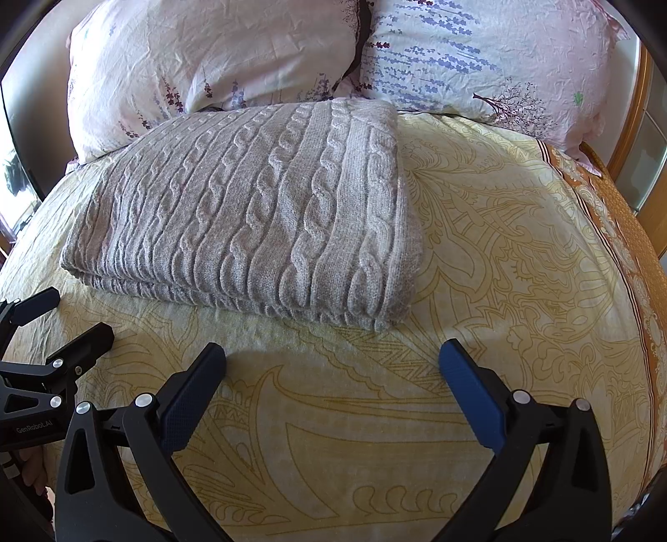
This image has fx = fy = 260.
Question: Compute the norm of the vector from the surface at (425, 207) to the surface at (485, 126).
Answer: 24.2 cm

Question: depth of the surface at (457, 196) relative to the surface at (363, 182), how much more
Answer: 7.4 cm

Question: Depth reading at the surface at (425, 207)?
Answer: 17.4 cm

